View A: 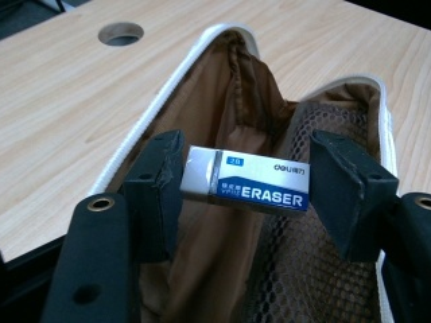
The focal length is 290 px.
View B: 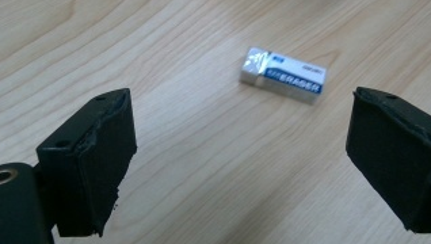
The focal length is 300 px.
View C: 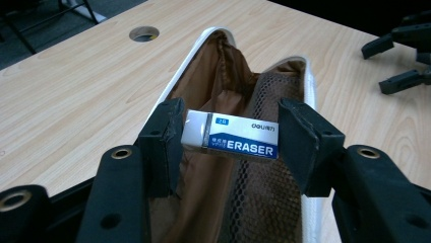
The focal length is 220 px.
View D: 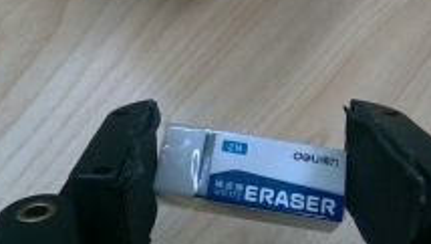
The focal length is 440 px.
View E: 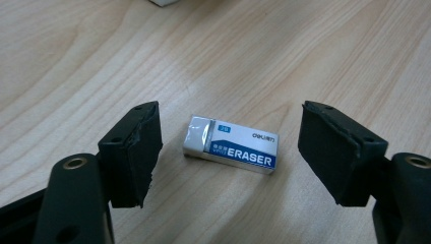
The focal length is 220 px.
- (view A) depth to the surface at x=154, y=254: 0.083 m
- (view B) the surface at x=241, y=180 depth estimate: 0.138 m
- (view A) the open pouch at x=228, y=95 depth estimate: 0.188 m
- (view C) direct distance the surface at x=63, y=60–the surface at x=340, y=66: 0.413 m
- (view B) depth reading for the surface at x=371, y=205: 0.135 m
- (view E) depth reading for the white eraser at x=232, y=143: 0.101 m
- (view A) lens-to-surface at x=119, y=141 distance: 0.237 m
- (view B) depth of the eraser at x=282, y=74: 0.150 m
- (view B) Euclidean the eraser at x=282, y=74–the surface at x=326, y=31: 0.057 m
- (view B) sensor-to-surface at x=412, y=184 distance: 0.072 m
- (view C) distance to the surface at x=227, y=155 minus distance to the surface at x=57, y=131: -0.137 m
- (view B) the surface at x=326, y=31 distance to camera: 0.181 m
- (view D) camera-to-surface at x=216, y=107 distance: 0.168 m
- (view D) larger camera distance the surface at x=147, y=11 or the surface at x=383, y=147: The surface at x=147, y=11
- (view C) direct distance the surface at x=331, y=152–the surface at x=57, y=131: 0.272 m
